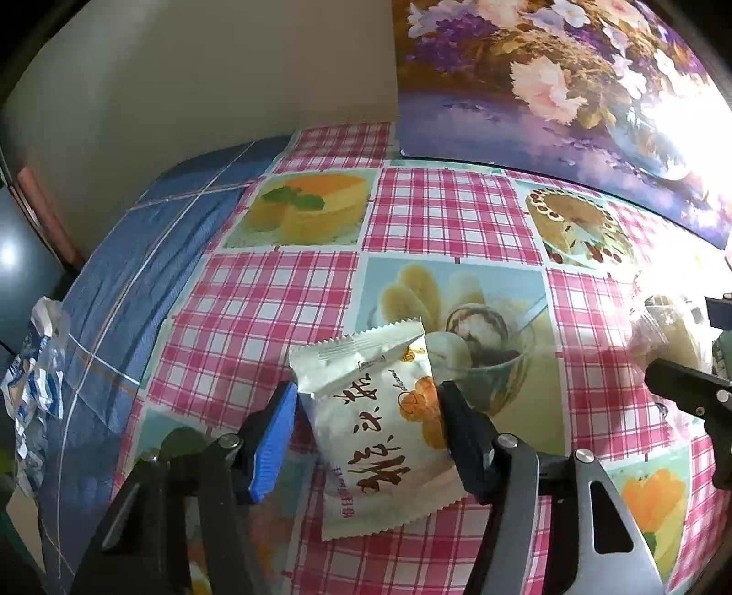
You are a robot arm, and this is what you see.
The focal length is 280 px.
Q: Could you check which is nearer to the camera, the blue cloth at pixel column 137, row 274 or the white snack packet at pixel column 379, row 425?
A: the white snack packet
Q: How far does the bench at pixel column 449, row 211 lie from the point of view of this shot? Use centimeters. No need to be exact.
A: ~20 cm
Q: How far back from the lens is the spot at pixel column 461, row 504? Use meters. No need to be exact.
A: ~0.09 m
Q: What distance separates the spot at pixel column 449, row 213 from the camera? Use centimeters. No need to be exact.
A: ~19 cm
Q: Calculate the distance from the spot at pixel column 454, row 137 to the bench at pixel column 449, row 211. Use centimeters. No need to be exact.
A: ~10 cm
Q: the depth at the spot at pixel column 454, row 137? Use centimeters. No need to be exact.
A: ~23 cm
